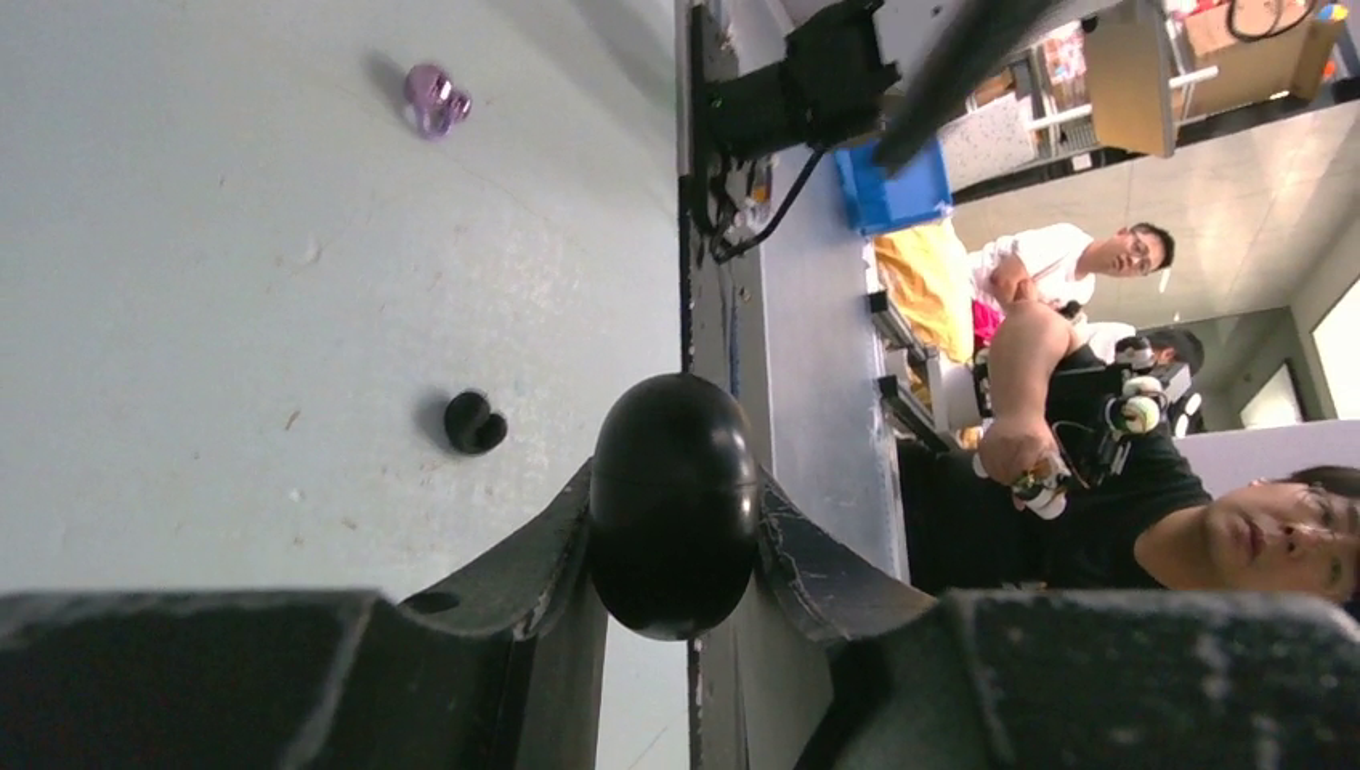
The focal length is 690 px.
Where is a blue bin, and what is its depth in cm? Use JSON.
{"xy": [890, 204], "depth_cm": 87.2}
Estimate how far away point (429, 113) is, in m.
0.270
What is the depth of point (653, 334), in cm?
41.4
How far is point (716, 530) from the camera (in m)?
0.092
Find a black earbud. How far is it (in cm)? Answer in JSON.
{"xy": [473, 425], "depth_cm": 26.1}
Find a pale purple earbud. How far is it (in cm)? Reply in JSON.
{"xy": [441, 105], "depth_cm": 27.2}
